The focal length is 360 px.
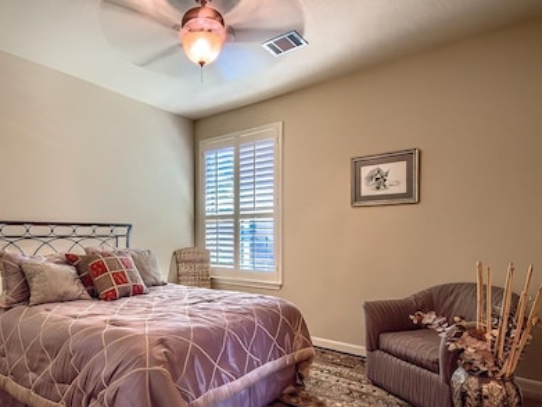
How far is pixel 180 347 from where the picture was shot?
1686mm

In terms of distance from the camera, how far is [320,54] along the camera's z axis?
335 centimetres

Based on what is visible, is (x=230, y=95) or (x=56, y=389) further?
(x=230, y=95)

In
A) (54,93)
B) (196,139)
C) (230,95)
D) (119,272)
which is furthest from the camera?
(196,139)

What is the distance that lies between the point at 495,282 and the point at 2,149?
4168mm

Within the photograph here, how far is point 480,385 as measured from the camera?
1849 millimetres

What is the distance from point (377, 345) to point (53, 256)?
271cm

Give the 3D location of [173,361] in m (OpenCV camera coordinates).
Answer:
(-0.47, 0.75, 1.60)

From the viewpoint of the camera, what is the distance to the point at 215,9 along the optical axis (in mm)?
2445

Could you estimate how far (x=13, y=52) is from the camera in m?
2.88

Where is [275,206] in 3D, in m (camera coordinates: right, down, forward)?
(0.01, 0.05, 4.18)

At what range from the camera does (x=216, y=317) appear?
6.97ft

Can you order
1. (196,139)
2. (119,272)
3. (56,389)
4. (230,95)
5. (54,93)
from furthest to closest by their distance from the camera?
(196,139)
(230,95)
(54,93)
(119,272)
(56,389)

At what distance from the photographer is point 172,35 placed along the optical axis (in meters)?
2.73

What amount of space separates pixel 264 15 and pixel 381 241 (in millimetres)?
2172

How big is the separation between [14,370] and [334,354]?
2747 millimetres

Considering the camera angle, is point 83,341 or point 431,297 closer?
point 83,341

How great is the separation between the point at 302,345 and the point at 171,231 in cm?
242

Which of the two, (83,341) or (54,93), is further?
(54,93)

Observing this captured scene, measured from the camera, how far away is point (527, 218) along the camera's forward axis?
9.84 ft

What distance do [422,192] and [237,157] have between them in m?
2.10

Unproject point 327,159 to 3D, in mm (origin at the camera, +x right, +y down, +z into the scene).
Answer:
(542, -437, 3899)

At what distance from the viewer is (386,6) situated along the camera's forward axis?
108 inches
